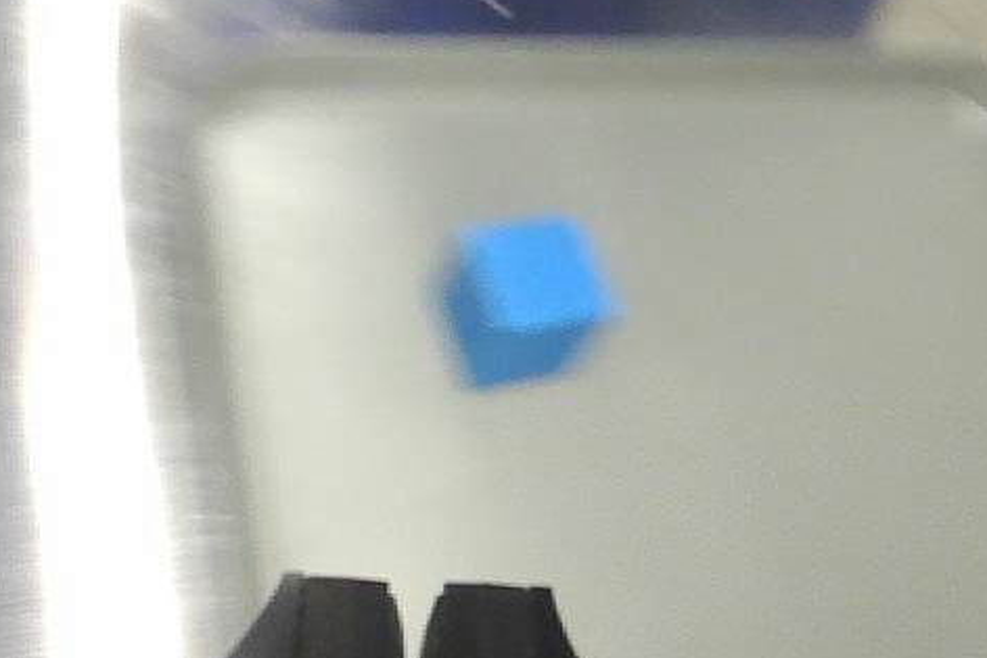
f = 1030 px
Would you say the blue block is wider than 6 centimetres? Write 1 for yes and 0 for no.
0
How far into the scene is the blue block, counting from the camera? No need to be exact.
28 centimetres
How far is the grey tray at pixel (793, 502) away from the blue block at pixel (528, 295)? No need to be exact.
11 centimetres
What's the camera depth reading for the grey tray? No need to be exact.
31 centimetres
